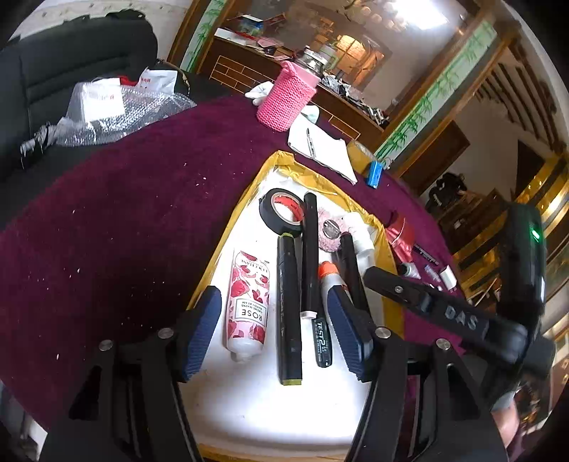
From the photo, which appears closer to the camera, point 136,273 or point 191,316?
point 191,316

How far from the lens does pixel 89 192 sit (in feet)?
0.47

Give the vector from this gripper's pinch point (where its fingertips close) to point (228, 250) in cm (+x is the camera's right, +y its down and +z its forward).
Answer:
(-3.7, -2.1, 4.9)

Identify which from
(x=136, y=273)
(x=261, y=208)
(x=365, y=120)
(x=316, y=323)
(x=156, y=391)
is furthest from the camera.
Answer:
(x=365, y=120)

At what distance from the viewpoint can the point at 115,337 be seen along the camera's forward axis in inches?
4.08

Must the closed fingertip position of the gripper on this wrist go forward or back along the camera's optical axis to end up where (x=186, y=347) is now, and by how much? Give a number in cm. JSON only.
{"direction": "back", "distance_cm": 6.1}

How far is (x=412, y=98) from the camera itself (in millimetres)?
910

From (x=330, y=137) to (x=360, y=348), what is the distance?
571 mm

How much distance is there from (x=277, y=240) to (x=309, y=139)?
319 mm

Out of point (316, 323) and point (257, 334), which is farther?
point (316, 323)

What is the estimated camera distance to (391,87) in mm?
1011

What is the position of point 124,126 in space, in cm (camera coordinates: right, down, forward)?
(-54.9, -39.5, 59.6)

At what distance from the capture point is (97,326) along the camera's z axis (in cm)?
10.1

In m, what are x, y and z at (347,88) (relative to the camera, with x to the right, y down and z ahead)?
(0.424, -0.835, 1.007)

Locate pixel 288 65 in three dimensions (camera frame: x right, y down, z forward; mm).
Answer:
(26, -300, 307)

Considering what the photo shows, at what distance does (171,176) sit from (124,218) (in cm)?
7.3

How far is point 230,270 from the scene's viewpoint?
17.2 cm

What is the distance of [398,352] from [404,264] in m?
0.32

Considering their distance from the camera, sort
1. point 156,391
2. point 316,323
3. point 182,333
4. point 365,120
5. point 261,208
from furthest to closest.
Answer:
point 365,120
point 261,208
point 316,323
point 182,333
point 156,391

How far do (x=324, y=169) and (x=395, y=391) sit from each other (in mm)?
411

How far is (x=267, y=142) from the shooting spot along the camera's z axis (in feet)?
1.17

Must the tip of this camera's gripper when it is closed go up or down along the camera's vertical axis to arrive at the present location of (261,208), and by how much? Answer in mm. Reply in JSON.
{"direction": "up", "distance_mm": 61}

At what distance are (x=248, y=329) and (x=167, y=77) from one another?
40.82 inches

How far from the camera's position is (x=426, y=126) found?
1070 mm

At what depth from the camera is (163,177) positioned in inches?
7.91

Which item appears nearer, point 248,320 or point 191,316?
point 191,316

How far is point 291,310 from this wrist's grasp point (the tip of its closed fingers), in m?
0.05
